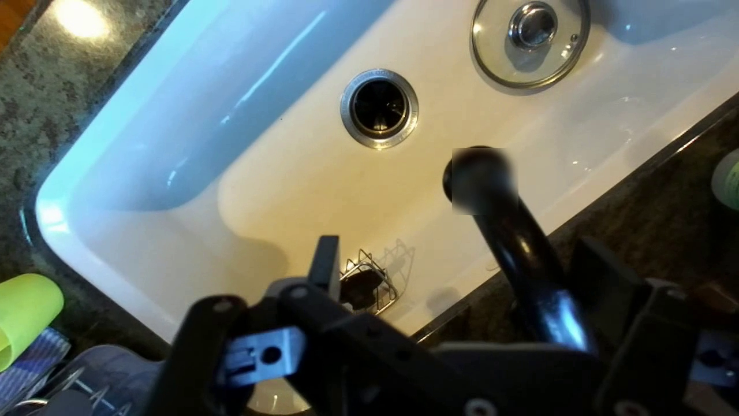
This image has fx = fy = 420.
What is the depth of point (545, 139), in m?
0.599
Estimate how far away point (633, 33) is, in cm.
54.5
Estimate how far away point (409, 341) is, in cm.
9.0
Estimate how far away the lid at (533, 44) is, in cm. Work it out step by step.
Real size ≈ 14.9 cm
Endpoints: (472, 44), (584, 44)
Apparent size = 584 - 472 = 112 px
Distance = focal length * real size / apparent size = 420 * 14.9 / 112 = 55.9 cm
